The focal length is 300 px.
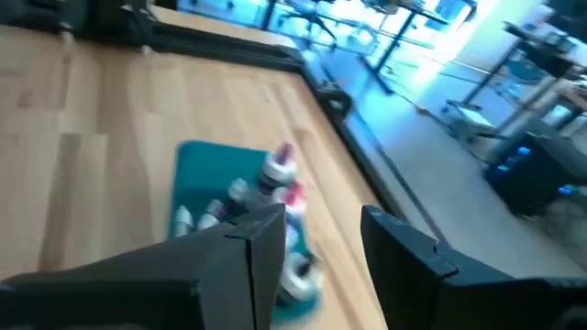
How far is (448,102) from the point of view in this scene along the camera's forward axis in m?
3.264

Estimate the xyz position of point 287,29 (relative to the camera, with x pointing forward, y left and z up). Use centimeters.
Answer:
(308.1, 11.9, 141.8)

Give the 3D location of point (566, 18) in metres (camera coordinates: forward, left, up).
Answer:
(2.321, -2.094, 1.159)

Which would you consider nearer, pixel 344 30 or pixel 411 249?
pixel 411 249

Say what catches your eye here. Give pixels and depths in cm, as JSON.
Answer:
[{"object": "worktop", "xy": [92, 165], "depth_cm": 32.6}, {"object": "teal box", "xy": [198, 174], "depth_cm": 34.0}]

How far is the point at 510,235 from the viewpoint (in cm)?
205.8

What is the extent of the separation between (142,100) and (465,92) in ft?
13.958

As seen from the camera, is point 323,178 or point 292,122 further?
point 292,122

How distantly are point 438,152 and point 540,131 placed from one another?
0.763m

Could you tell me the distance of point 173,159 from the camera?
1.236 feet

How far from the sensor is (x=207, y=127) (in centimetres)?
43.9

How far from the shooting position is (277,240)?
0.087 metres

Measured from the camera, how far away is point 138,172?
34.2cm

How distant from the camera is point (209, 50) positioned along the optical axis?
1.867ft

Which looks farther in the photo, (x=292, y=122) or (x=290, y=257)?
(x=292, y=122)

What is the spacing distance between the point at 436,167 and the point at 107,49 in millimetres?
2319

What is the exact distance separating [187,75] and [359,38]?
351.4 centimetres

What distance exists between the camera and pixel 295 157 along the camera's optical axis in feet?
1.539
